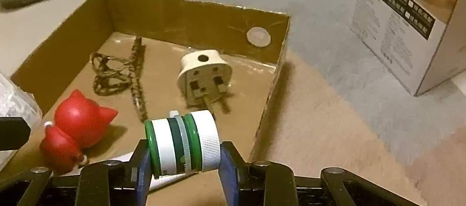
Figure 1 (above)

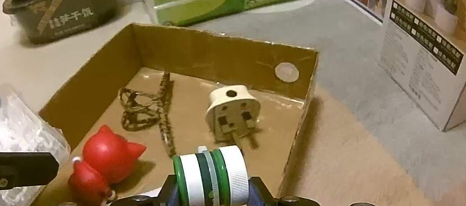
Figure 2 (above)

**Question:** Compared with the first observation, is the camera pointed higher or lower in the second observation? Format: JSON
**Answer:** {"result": "higher"}

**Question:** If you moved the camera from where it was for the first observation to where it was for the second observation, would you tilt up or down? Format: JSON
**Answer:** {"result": "up"}

